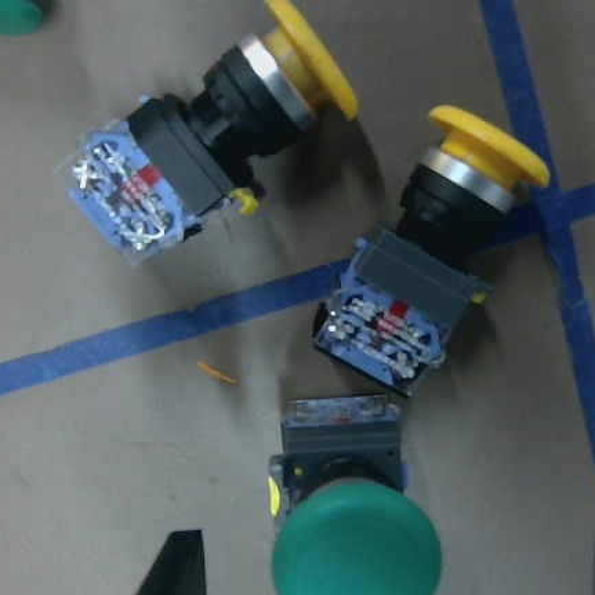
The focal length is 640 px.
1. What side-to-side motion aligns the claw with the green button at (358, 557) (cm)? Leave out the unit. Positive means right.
-0.9
